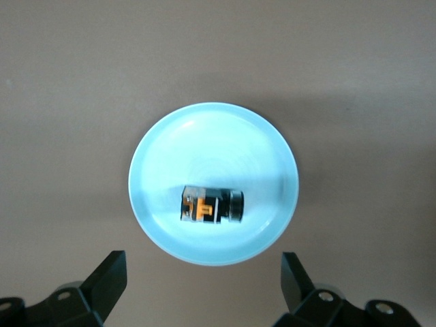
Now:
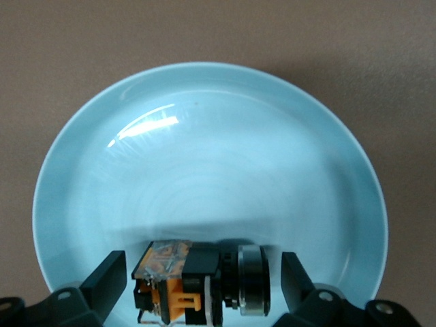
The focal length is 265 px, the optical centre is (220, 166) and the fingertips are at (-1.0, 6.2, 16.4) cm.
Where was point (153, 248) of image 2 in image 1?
[187, 188]
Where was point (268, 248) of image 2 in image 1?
[244, 194]
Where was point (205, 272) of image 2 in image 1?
[216, 196]
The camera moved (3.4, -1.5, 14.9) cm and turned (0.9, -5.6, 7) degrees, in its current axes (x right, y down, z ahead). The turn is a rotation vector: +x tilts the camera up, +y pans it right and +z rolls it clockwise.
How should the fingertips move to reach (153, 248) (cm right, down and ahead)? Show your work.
Match in image 1: (187, 188)
Lens distortion: small
Without the rotation = (187, 188) rotated by (-0.9, 5.6, -7) degrees = (216, 194)
Parallax in x = 216 - 153 = 63 px
Pixels from centre = 216 - 220 = -4 px
Depth = (focal length * move right - pixels from centre * move ahead) / parallax = (265 * 3.4 - (-4) * 14.9) / 63 = (901 - (-59.6)) / 63 = 960.6 / 63 = 15.2 cm
Right of the camera = (x - centre x) * depth / focal length = (153 - 220) * 15.2 / 265 = -3.8 cm
Down from the camera = (y - centre y) * depth / focal length = (248 - 166) * 15.2 / 265 = 4.7 cm
Offset = (right, down, depth) - fingertips = (-3.8, 4.7, 15.2) - (-1.0, 6.2, 16.4) = (-2.8, -1.5, -1.2) cm
Between the fingers? maybe
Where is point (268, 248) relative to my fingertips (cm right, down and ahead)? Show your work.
Match in image 1: (244, 194)
Lens distortion: small
Without the rotation = (244, 194) rotated by (-0.9, 5.6, -7) degrees = (274, 194)
Parallax in y = 194 - 248 = -54 px
Pixels from centre = 194 - 166 = 28 px
Depth = (focal length * move down - pixels from centre * move ahead) / parallax = (265 * (-1.5) - 28 * 14.9) / (-54) = (-397.5 - 417.2) / (-54) = -814.7 / (-54) = 15.1 cm
Right of the camera = (x - centre x) * depth / focal length = (268 - 220) * 15.1 / 265 = 2.7 cm
Down from the camera = (y - centre y) * depth / focal length = (248 - 166) * 15.1 / 265 = 4.7 cm
Offset = (right, down, depth) - fingertips = (2.7, 4.7, 15.1) - (-1.0, 6.2, 16.4) = (3.7, -1.5, -1.3) cm
Between the fingers? maybe
